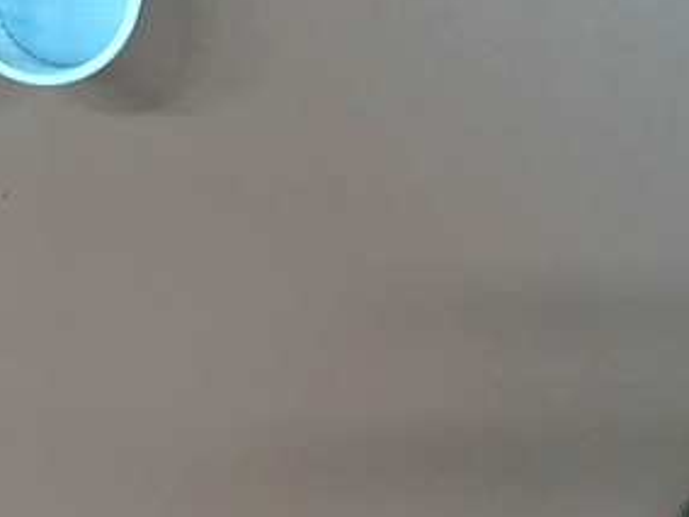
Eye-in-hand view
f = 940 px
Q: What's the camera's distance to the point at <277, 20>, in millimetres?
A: Approx. 542 millimeters
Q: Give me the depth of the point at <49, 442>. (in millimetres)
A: Approx. 572 millimeters
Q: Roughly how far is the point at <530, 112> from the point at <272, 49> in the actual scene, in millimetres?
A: Approx. 153 millimeters
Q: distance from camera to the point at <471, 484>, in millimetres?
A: Approx. 621 millimeters
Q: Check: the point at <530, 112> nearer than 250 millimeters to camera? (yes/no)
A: No
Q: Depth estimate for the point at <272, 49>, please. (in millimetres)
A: Approx. 545 millimeters
